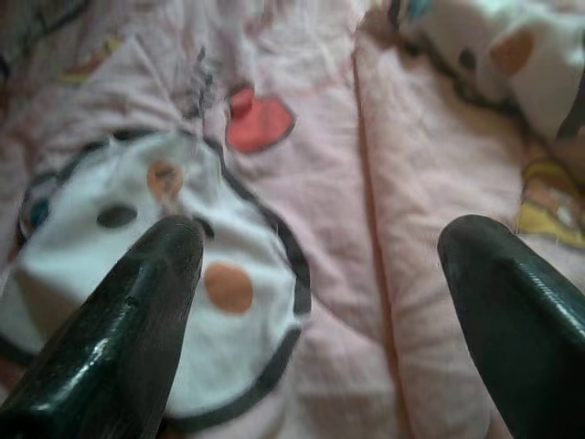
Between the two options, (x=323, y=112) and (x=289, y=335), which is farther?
(x=323, y=112)

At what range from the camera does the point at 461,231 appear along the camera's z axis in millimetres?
93

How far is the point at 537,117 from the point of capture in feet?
0.807

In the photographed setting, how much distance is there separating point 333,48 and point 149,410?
0.348m

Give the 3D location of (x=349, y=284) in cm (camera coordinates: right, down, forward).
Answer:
(3.4, 4.0, 23.0)

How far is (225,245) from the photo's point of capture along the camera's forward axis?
233mm

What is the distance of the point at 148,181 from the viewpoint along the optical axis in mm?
247

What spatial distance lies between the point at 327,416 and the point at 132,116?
23.8cm

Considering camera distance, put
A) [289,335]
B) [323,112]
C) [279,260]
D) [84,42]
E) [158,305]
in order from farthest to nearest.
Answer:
[84,42]
[323,112]
[279,260]
[289,335]
[158,305]

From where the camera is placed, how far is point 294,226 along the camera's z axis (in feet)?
0.833

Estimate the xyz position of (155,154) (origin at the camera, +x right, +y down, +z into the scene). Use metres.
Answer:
(-0.096, -0.046, 0.258)

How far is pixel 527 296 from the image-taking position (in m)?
0.066

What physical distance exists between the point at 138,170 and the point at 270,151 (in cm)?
9.5

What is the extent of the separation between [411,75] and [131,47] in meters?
0.228

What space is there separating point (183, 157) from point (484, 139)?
0.688 feet

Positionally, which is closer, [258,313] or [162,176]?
[258,313]

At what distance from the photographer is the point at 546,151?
0.247m

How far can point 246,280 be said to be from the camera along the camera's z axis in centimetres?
22.4

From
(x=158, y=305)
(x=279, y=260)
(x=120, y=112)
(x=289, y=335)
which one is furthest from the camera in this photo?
(x=120, y=112)

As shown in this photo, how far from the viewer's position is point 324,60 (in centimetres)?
33.9

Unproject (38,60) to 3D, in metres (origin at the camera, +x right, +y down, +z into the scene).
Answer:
(-0.248, -0.155, 0.360)

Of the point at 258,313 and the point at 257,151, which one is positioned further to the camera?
the point at 257,151

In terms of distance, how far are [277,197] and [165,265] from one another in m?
0.193
